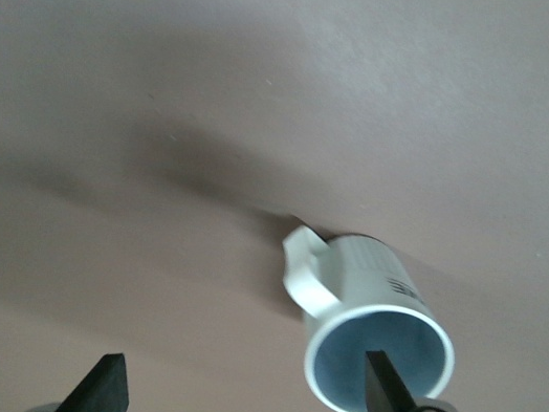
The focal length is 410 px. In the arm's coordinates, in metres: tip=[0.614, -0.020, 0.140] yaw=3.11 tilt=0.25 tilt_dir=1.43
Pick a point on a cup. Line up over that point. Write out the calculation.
Cup: at (372, 340)
Going straight down, the gripper lands at: (262, 223)
Offset right in the image ~ 0.080 m
Offset up in the image ~ -0.080 m
Image right, in the arm's axes = (cos(yaw), sin(yaw)) = (cos(3.11), sin(3.11)) = (-1.000, 0.032)
Image up, in the arm's axes = (-sin(yaw), cos(yaw)) = (-0.032, -1.000)
Move = offset right * image right + offset up * image up = 0.080 * (-1.000, 0.032) + (-0.080) * (-0.032, -1.000) = (-0.077, 0.083) m
Target = tip + move = (0.614, -0.020) + (-0.077, 0.083) = (0.537, 0.063) m
Distance to move = sqrt((-0.077)**2 + 0.083**2) = 0.113 m
Lined up before moving (within 0.02 m)? 0.113 >= 0.02, so no
